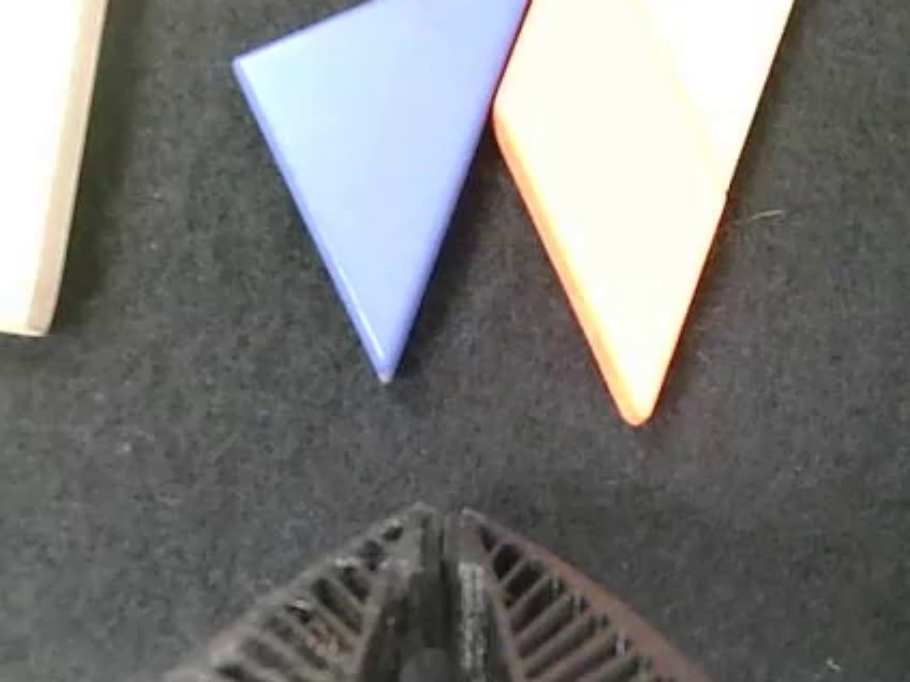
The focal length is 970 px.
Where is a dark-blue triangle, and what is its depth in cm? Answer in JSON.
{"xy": [389, 123], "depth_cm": 12.9}
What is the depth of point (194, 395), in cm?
13.3
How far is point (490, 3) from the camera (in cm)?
13.2
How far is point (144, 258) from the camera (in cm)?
13.4
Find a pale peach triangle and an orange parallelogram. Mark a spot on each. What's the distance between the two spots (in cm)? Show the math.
Pale peach triangle: at (728, 11), depth: about 13.8 cm
Orange parallelogram: at (612, 168), depth: about 13.3 cm
Offset in the image plane: about 2.8 cm
Depth offset = 13.8 - 13.3 = 0.5 cm
Total distance = sqrt(offset in the image plane^2 + depth offset^2) = sqrt(2.8^2 + 0.5^2) = 2.8 cm
